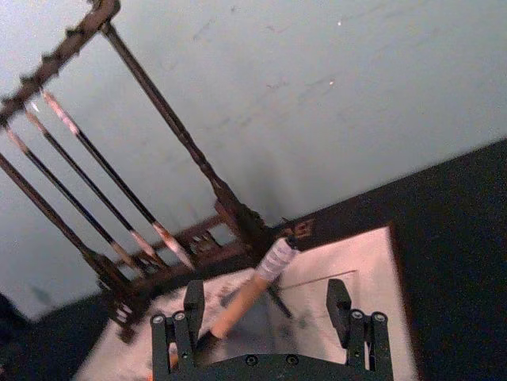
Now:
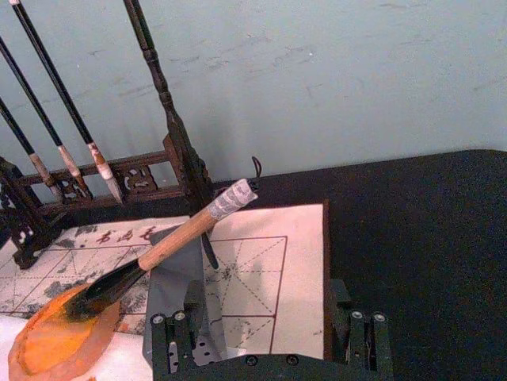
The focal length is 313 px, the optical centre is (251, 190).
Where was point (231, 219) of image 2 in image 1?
[298, 262]
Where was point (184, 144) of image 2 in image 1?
[233, 203]
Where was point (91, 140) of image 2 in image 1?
[154, 220]
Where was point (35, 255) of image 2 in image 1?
[133, 328]
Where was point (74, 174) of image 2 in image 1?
[149, 253]
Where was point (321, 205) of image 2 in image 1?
[386, 228]
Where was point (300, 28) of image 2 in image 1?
[313, 63]
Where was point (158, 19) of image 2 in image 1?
[187, 98]
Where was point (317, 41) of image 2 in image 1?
[333, 69]
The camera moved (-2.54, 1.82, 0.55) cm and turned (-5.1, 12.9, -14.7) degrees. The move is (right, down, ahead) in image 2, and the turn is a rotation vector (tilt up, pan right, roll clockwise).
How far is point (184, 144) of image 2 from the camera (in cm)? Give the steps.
Same point in image 1: (233, 203)
Lens distortion: small
Corrected for the turn = (233, 203) rotated by (5.1, -12.9, 14.7) degrees = (162, 161)
Parallax in x = 162 - 184 = -22 px
Pixels from centre = 162 - 251 = -89 px
Depth = (focal length * move right - pixels from centre * move ahead) / parallax = (313 * (-2.54) - (-89) * 0.55) / (-22) = (-795.02 - (-48.95)) / (-22) = -746.07 / (-22) = 33.9 cm
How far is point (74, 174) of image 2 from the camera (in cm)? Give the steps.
Same point in image 1: (149, 253)
Lens distortion: small
Corrected for the turn = (149, 253) rotated by (5.1, -12.9, 14.7) degrees = (55, 190)
Parallax in x = 55 - 74 = -19 px
Pixels from centre = 55 - 251 = -196 px
Depth = (focal length * move right - pixels from centre * move ahead) / parallax = (313 * (-2.54) - (-196) * 0.55) / (-19) = (-795.02 - (-107.8)) / (-19) = -687.22 / (-19) = 36.2 cm
